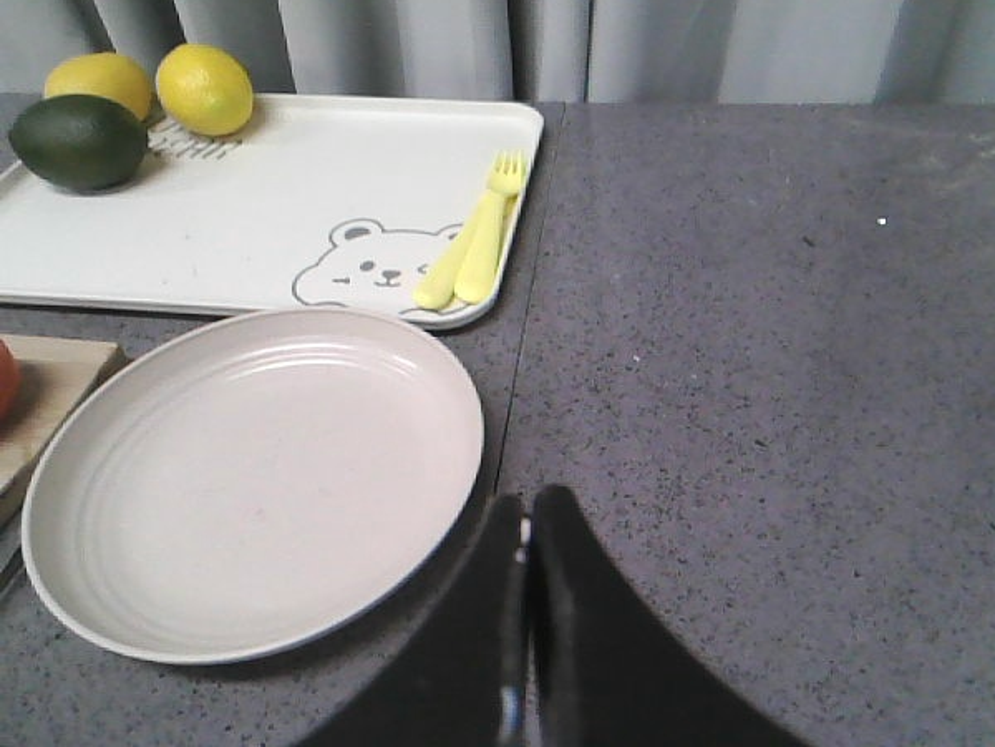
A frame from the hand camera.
<question>What forward distance along the gripper's axis separates the fingertips from the wooden cutting board seen at (63, 369)?
[a] 9.2cm
[b] 54.8cm
[c] 16.7cm
[d] 30.3cm</question>
<answer>d</answer>
<question>Which direction, left or right, aligns the end effector with the plate seen at (277, 463)?
[a] right
[b] left</question>
<answer>b</answer>
<question>Tell me the sideways offset of the wooden cutting board seen at (63, 369) relative to the end effector.
[a] right 25.1cm
[b] left 25.1cm</question>
<answer>b</answer>
<question>Camera-to-plate seen at (277, 463) range?
[a] 39.7cm
[b] 62.8cm</question>
<answer>a</answer>
